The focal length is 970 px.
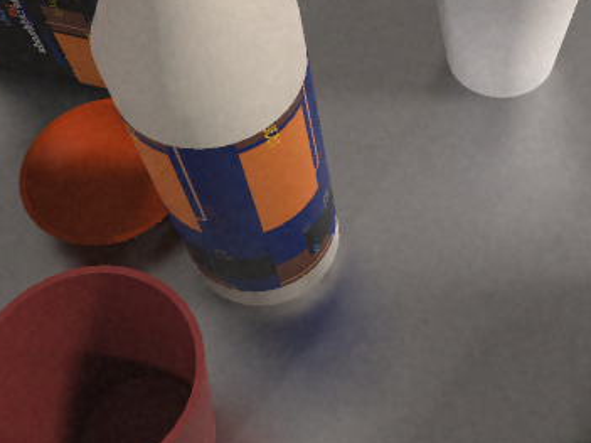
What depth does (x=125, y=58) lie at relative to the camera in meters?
0.31

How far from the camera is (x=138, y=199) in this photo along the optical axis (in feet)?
1.54

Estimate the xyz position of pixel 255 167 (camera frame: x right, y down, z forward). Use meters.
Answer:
(-0.014, -0.019, 0.343)

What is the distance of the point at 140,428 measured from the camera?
41.4 cm

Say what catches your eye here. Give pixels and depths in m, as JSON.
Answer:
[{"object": "bottle", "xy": [209, 74], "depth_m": 0.303}]

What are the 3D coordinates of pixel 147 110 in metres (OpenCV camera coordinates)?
(-0.046, -0.035, 0.315)

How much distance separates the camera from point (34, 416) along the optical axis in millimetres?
383

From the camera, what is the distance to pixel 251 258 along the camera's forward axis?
0.40 m

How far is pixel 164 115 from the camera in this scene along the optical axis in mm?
314

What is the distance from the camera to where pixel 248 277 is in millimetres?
413

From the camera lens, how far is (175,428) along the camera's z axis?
33.1cm
